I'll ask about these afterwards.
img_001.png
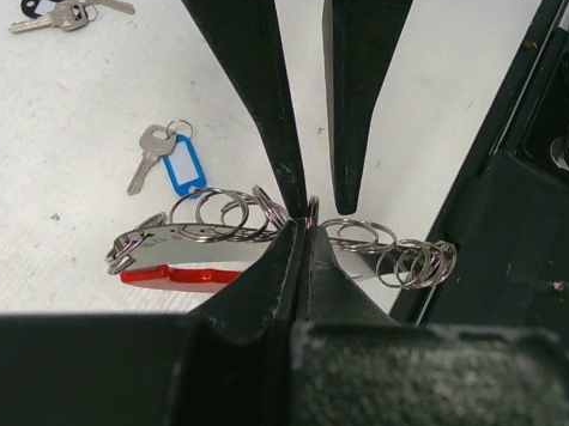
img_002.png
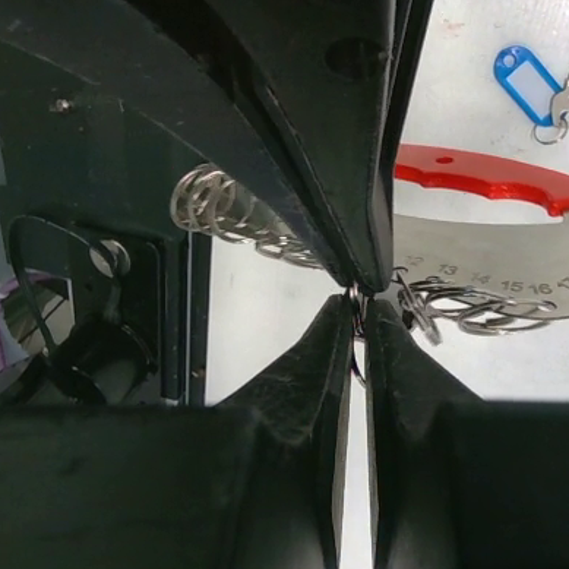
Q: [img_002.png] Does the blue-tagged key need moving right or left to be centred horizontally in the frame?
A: left
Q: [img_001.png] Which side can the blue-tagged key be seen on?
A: left
